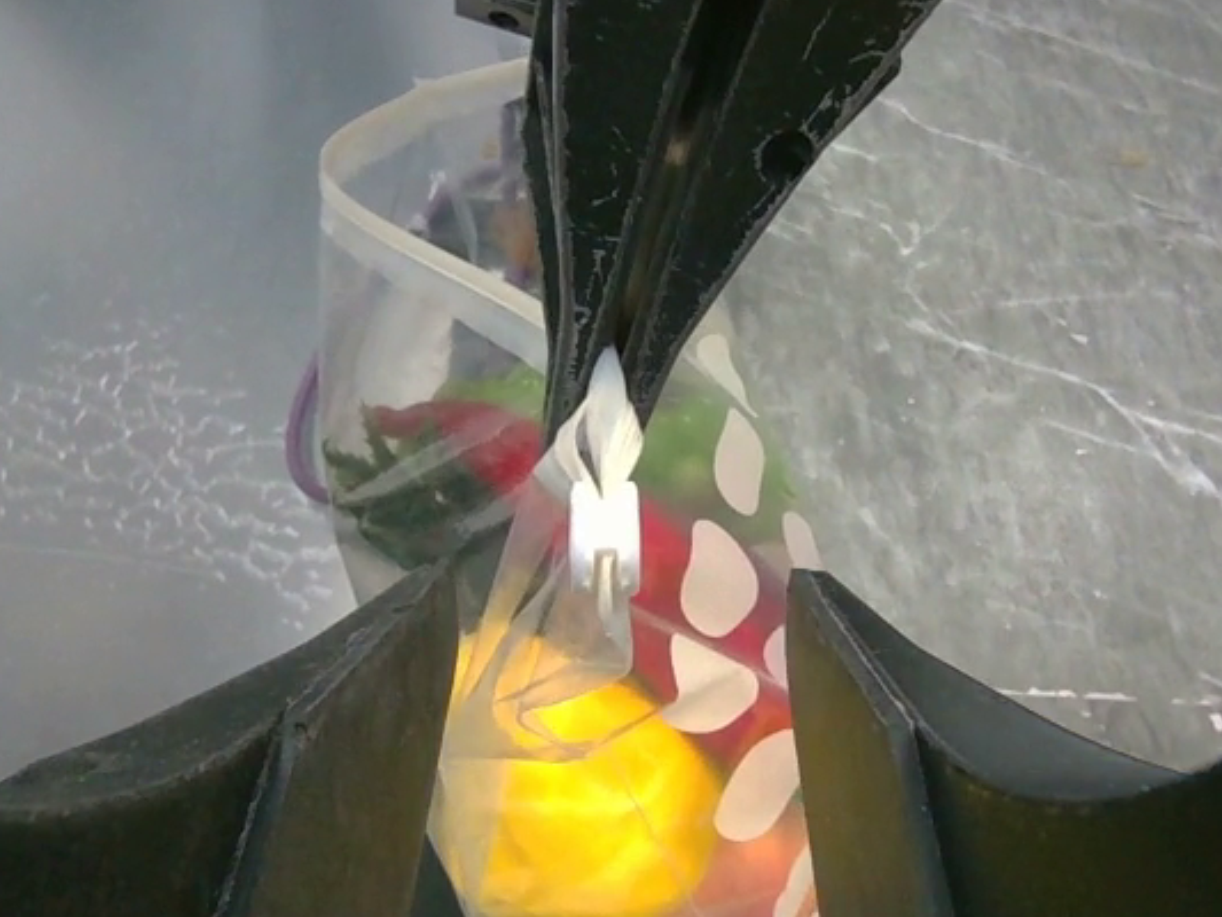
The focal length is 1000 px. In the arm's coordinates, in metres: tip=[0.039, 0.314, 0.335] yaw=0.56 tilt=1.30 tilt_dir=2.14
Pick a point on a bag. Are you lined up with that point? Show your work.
Bag: at (613, 821)
Where the gripper would land, going straight down: (627, 611)
Offset right in the picture ≈ -0.007 m
Offset up in the picture ≈ -0.025 m
Picture right, in the arm's axes = (cos(yaw), sin(yaw)) = (cos(0.56), sin(0.56)) = (0.847, 0.531)
Picture up, in the arm's axes = (-sin(yaw), cos(yaw)) = (-0.531, 0.847)
Move = offset right × picture right + offset up × picture up = -0.007 × (0.847, 0.531) + (-0.025) × (-0.531, 0.847) = (0.007, -0.025) m
Goal = tip + move = (0.039, 0.314) + (0.007, -0.025) = (0.046, 0.289) m
Distance to move = √(0.007² + (-0.025)²) = 0.026 m
Lined up (within 0.02 m)? 0.026 ≥ 0.02, so no
